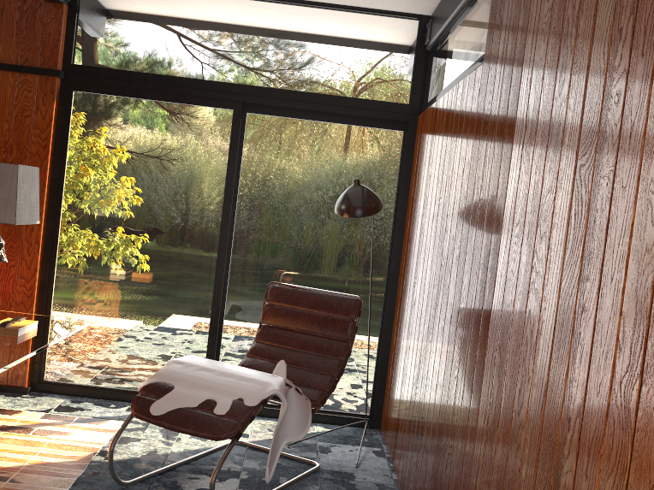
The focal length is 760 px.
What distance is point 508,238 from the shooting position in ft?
7.63

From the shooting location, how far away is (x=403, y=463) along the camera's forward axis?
3750 mm

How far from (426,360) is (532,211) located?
1.48 meters

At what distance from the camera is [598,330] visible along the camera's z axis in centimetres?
156

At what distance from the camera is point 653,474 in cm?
127

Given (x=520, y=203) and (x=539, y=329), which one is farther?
(x=520, y=203)

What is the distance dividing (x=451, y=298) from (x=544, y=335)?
3.84 ft

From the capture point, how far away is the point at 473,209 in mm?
2841

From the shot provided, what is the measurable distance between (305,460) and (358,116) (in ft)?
6.80

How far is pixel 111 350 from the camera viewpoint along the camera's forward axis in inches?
185

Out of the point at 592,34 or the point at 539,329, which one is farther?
the point at 539,329

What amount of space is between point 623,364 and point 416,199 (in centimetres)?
296

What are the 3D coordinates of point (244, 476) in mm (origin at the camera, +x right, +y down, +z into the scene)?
(-398, 1118, 3658)

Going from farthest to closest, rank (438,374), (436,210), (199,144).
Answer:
1. (199,144)
2. (436,210)
3. (438,374)

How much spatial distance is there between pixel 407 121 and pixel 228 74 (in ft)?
3.70

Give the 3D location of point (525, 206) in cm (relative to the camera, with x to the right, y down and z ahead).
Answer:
(57, -11, 218)

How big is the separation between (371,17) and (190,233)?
1732mm

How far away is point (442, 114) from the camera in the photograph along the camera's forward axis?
12.4ft

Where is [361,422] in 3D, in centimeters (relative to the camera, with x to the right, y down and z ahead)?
(21, 106, 453)

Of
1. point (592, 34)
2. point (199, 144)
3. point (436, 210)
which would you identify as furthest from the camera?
point (199, 144)

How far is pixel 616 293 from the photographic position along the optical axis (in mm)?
1496

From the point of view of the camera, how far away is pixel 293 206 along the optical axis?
186 inches

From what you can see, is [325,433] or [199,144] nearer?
[325,433]
